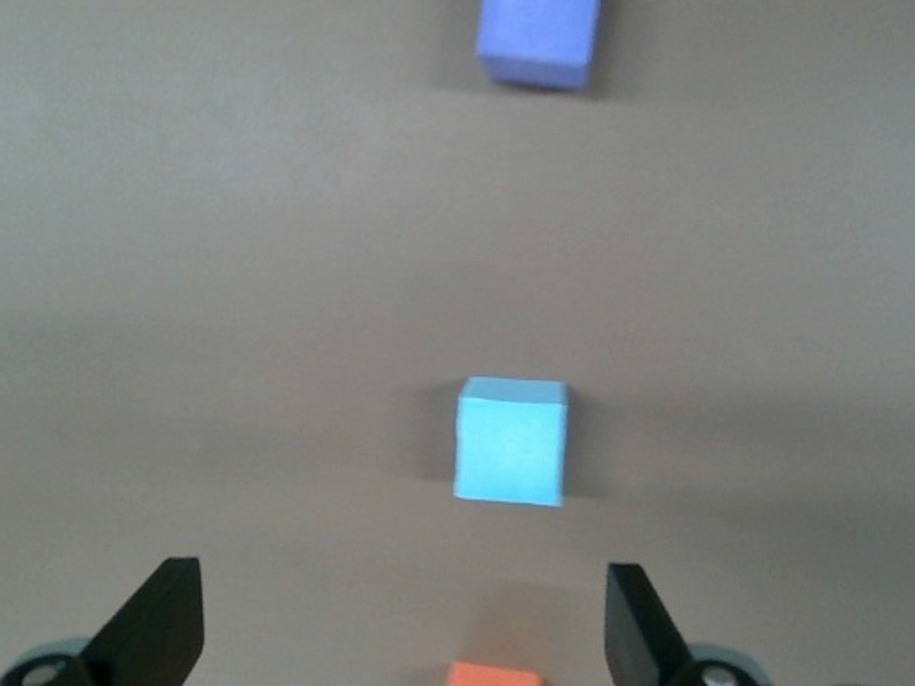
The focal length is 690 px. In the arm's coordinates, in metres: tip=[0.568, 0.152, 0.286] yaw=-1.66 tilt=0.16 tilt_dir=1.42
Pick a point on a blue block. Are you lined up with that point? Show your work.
Blue block: at (512, 418)
Going straight down, the gripper lands at: (505, 372)
Error right in the image ~ 0.008 m
Error up in the image ~ -0.016 m
Image right, in the arm's axes = (cos(yaw), sin(yaw)) = (cos(-1.66), sin(-1.66)) = (-0.089, -0.996)
Image up, in the arm's axes = (-sin(yaw), cos(yaw)) = (0.996, -0.089)
Move = error right * image right + error up * image up = 0.008 * (-0.089, -0.996) + (-0.016) * (0.996, -0.089) = (-0.017, -0.007) m
Goal = tip + move = (0.568, 0.152) + (-0.017, -0.007) = (0.551, 0.145) m
Length of the move = sqrt((-0.017)**2 + (-0.007)**2) = 0.018 m
Lined up (within 0.02 m)? 0.018 < 0.02, so yes
